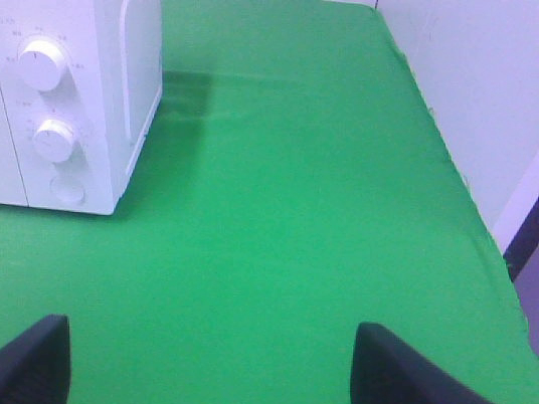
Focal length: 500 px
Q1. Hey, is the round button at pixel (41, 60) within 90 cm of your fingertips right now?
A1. Yes.

